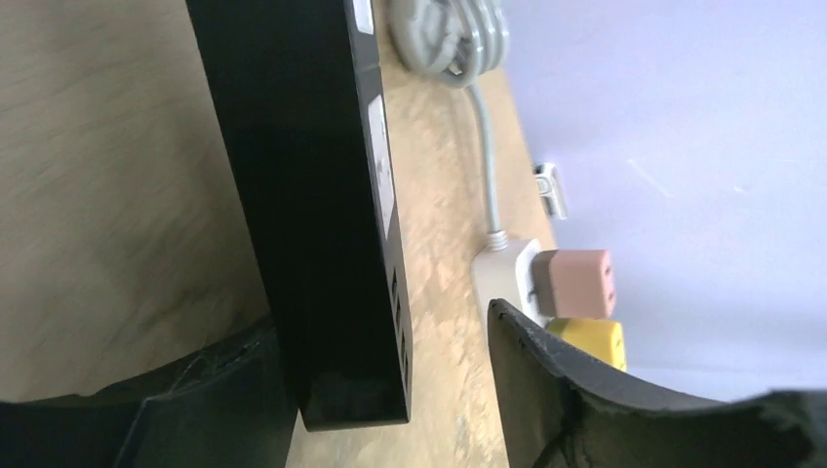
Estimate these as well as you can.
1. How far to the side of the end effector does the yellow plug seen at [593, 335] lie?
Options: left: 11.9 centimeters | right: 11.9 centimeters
right: 11.9 centimeters
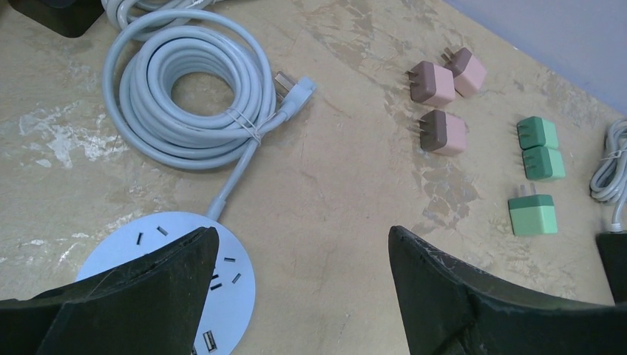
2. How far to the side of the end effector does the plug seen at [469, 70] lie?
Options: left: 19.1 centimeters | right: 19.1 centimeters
right: 19.1 centimeters
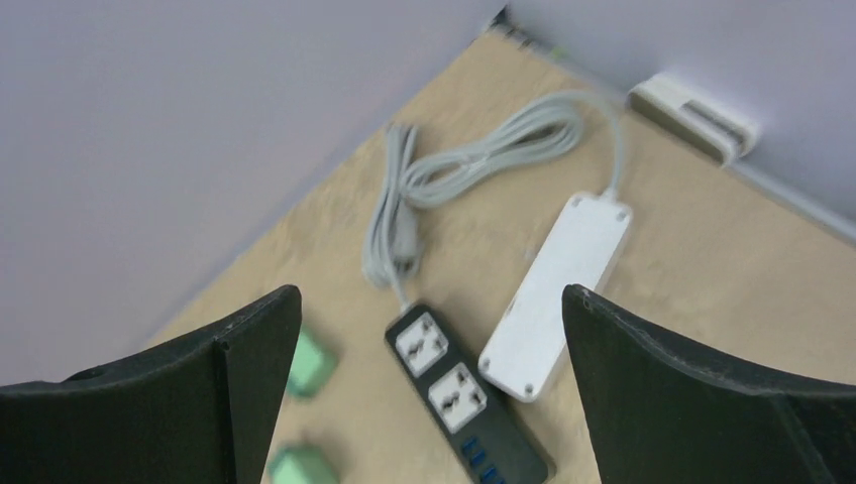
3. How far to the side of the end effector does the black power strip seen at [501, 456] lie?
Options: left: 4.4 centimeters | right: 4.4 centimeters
right: 4.4 centimeters
